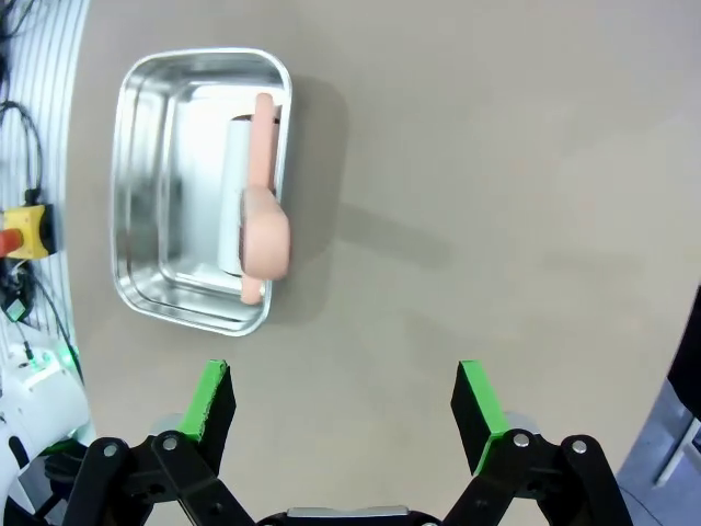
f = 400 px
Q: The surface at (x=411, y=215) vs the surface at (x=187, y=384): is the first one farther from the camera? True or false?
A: false
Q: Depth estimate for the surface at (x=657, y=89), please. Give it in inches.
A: 8.7 inches
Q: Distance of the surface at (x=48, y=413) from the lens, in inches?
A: 19.1 inches
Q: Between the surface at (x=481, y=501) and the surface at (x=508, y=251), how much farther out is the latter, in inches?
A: 7.7 inches
